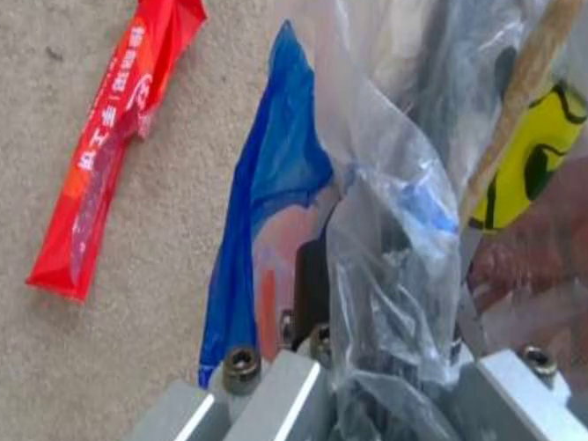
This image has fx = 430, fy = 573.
**Question:** please estimate depth for the red wrapper at (110, 134)
(1) 0.346 meters
(2) 2.430 meters
(3) 1.269 meters
(4) 0.663 meters
**Answer:** (1) 0.346 meters

**Question:** The spot at (219, 128) and the spot at (107, 292): which is further from the camera?
(1) the spot at (107, 292)
(2) the spot at (219, 128)
**Answer:** (2) the spot at (219, 128)

**Question:** I wonder if the spot at (58, 91) is further away from the camera than the spot at (246, 43).
(1) No
(2) Yes
**Answer:** (1) No

